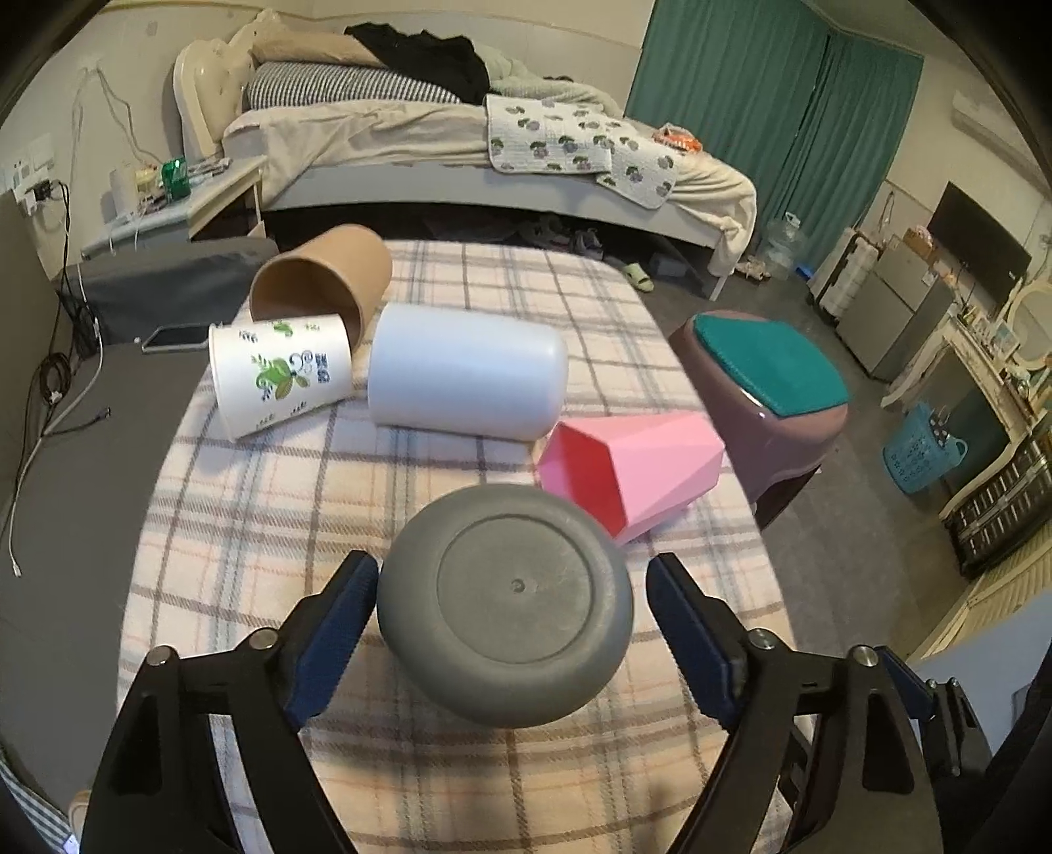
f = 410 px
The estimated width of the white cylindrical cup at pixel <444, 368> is three inches.
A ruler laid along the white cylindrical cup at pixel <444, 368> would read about four inches.
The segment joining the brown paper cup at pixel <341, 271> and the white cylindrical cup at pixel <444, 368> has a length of four inches.
